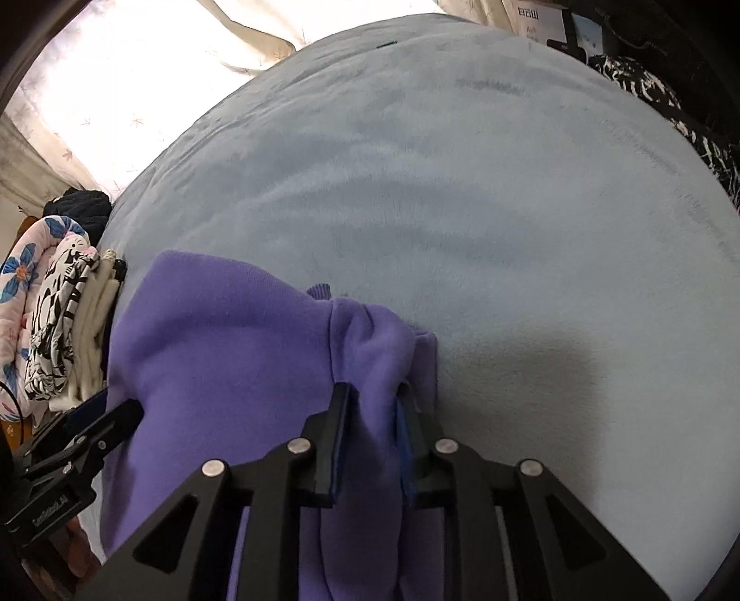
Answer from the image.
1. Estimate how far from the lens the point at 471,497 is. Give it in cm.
Maybe 5.3 cm.
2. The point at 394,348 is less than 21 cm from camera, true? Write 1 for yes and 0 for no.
1
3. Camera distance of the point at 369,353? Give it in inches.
That's 4.1 in.
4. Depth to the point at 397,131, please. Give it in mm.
Roughly 224 mm from the viewpoint.
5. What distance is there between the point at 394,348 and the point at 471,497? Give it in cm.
Around 6.2 cm.
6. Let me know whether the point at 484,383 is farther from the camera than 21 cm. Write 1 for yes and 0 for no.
0
